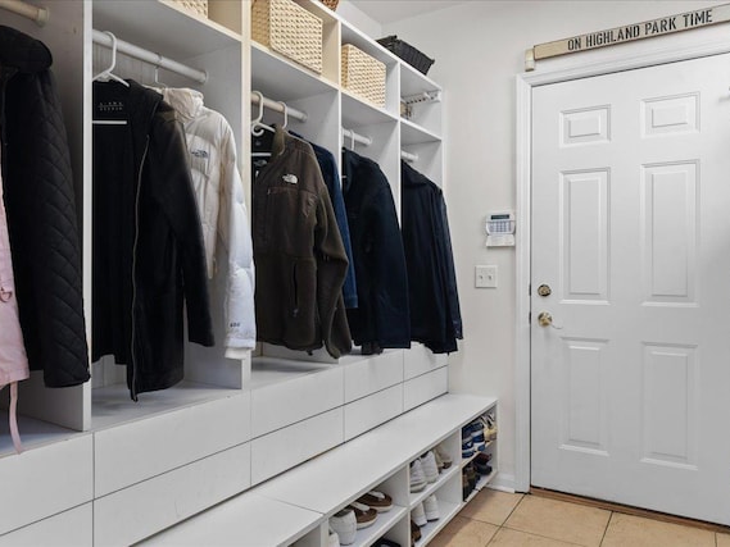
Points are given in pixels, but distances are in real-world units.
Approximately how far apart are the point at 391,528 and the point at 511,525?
764 millimetres

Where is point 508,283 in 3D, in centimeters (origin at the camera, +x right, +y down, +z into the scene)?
(78, 6, 288)

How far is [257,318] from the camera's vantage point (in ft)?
6.22

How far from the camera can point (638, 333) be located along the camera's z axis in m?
2.57

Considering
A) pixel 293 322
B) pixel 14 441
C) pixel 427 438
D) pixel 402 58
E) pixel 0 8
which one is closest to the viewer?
pixel 14 441

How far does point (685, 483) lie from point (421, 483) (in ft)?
4.32

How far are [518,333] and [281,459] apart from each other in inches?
61.4

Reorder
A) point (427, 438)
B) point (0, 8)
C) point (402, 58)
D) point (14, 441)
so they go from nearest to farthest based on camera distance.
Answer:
point (14, 441) < point (0, 8) < point (427, 438) < point (402, 58)

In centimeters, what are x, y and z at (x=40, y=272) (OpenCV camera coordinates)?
(-67, 0, 110)

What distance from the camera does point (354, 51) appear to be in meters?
2.30

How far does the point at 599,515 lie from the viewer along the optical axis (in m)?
2.56

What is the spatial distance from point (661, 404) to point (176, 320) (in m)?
2.27

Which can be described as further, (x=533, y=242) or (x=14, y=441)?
(x=533, y=242)

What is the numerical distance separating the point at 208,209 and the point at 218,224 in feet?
0.18

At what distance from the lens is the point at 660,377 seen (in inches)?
99.7

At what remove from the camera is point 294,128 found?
2.26m

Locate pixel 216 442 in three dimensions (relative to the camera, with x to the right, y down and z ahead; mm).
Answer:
(-431, 490, 1542)

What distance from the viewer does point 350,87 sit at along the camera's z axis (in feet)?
7.51

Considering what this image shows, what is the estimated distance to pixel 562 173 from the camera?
9.01ft

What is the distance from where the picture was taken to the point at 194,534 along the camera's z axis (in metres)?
1.40

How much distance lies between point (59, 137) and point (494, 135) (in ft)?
7.49

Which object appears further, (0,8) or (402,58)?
(402,58)

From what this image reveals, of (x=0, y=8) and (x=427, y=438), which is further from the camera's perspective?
(x=427, y=438)
